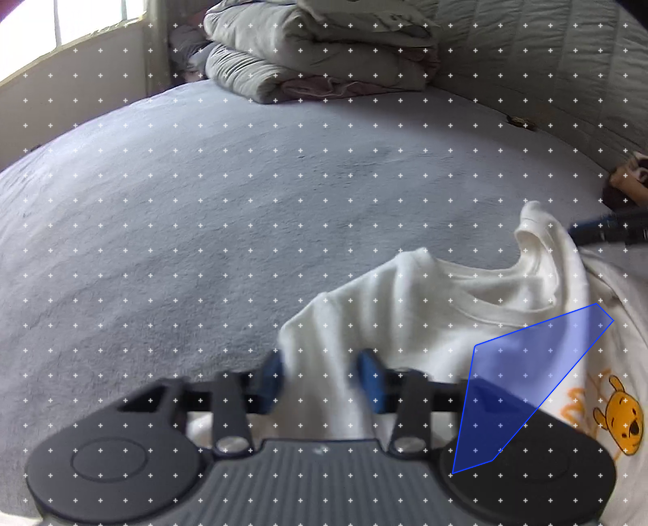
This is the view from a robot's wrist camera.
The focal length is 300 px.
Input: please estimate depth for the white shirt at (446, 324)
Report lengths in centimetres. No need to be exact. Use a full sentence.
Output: The image puts the white shirt at (446, 324) at a depth of 17 cm.
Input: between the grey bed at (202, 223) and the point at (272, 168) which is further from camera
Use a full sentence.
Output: Of the pair the grey bed at (202, 223) and the point at (272, 168), the one farther out is the point at (272, 168).
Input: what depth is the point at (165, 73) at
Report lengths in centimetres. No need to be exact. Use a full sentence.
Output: The point at (165, 73) lies at roughly 140 cm from the camera.
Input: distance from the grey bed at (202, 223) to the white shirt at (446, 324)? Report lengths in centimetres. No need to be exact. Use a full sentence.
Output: The 3D distance between the grey bed at (202, 223) and the white shirt at (446, 324) comes to 22 cm.
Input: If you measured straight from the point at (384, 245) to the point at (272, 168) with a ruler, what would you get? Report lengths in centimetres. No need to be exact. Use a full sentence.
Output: Measured in 3D, the distance from the point at (384, 245) to the point at (272, 168) is 17 cm.
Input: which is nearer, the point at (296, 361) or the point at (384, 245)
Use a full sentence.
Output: Out of the point at (296, 361) and the point at (384, 245), closest to the camera is the point at (296, 361).
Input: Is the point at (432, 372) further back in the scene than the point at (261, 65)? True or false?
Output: false
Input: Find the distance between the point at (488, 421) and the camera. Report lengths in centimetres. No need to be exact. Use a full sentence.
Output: The camera sees the point at (488, 421) at a depth of 6 cm.
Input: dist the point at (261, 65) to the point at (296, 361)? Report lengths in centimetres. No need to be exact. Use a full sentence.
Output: The straight-line distance between the point at (261, 65) and the point at (296, 361) is 68 cm.
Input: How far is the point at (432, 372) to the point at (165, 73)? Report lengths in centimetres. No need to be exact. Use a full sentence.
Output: The vector from the point at (432, 372) to the point at (165, 73) has a length of 217 cm.
